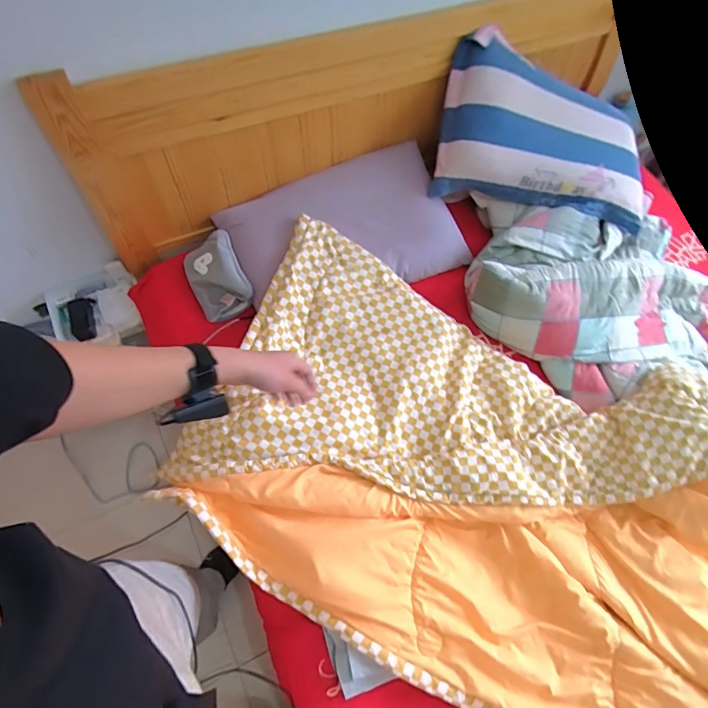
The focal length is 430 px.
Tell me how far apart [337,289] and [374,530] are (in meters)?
0.636

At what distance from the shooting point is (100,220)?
1.093 meters

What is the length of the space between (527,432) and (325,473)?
0.543m

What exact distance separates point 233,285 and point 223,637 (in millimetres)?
1062

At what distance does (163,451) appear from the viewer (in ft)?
4.881

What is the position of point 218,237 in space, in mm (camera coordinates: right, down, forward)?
(-384, -330, 1217)

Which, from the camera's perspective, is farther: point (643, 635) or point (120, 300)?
point (120, 300)

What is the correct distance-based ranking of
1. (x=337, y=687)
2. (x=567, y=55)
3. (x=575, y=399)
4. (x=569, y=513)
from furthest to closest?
(x=567, y=55) > (x=575, y=399) > (x=569, y=513) > (x=337, y=687)

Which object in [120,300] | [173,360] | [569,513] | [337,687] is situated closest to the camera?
[173,360]

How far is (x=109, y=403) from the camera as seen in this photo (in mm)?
468

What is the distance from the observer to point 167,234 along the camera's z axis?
1.227 metres

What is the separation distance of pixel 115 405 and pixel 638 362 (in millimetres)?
1354

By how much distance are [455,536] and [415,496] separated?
145 mm

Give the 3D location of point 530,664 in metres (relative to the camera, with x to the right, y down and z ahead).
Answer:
(0.376, 0.663, 0.916)

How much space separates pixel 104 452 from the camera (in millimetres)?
1427

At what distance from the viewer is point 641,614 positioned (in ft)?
3.178

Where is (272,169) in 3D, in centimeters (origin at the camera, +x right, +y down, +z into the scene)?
(-25.8, -58.7, 136.3)

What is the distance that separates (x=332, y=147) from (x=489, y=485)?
3.736 ft

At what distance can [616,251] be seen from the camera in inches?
59.26

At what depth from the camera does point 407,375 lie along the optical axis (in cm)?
114.7

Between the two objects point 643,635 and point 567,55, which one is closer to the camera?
point 643,635

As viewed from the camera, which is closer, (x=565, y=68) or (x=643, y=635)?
(x=643, y=635)

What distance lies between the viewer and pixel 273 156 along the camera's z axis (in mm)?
1312
